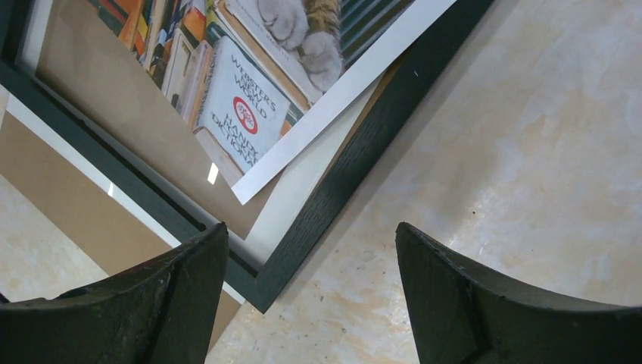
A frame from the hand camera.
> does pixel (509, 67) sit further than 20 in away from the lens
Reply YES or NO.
NO
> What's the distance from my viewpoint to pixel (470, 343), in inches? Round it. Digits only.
3
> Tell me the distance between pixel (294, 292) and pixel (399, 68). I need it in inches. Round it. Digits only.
7
